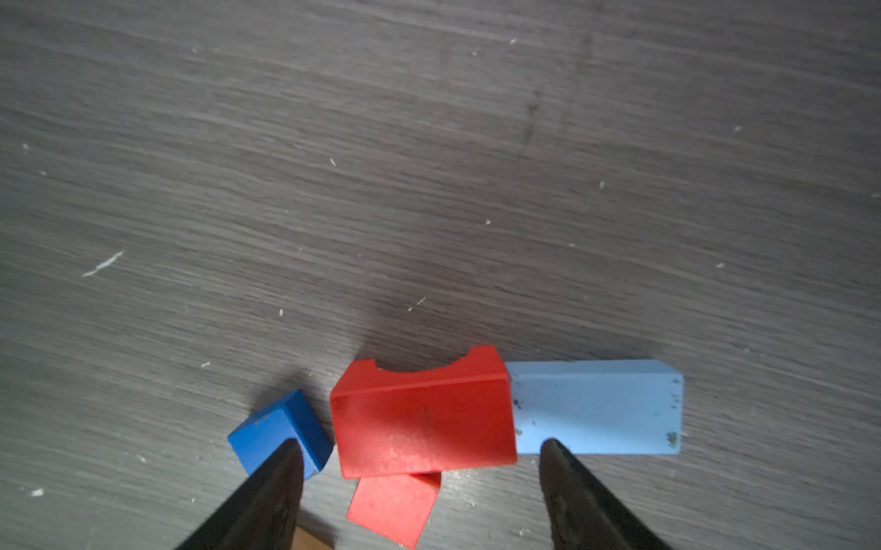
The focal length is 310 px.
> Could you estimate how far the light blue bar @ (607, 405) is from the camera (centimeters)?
~11.0 cm
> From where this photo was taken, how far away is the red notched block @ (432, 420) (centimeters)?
~10.1 cm
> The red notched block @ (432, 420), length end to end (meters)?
~0.059 m
